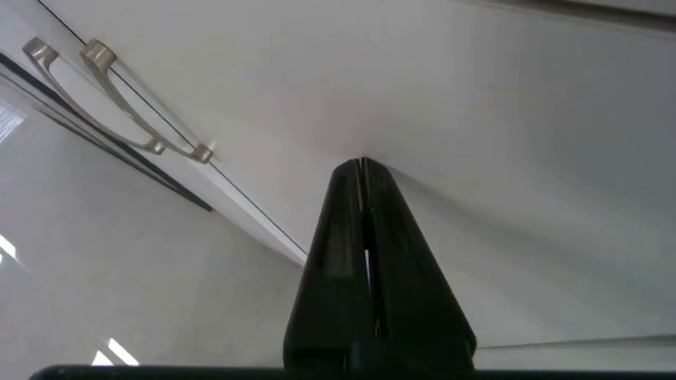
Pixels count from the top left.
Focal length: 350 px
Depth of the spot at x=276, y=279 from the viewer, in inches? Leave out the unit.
38.2
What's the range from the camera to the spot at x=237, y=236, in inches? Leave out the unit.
41.4
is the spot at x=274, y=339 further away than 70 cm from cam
Yes
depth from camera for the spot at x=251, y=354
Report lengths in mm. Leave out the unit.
909
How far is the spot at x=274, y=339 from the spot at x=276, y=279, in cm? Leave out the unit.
15.6
